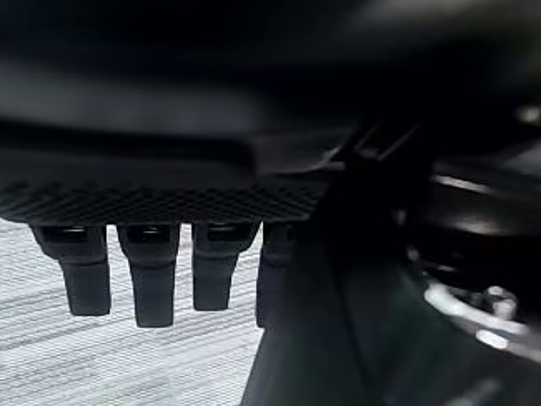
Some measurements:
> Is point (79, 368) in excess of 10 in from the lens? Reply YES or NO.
YES
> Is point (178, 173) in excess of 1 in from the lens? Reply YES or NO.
YES
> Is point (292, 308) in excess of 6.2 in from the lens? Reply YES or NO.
NO
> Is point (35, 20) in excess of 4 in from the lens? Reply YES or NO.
NO
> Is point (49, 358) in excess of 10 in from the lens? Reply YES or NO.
YES
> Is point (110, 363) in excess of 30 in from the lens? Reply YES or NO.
NO
